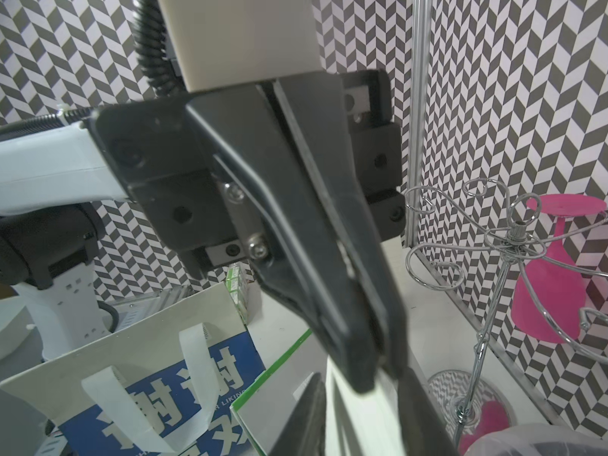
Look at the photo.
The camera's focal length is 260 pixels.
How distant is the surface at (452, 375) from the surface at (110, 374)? 51.9 centimeters.
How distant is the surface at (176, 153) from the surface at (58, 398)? 35.1 centimeters.
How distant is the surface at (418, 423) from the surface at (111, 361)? 35.9 centimeters.
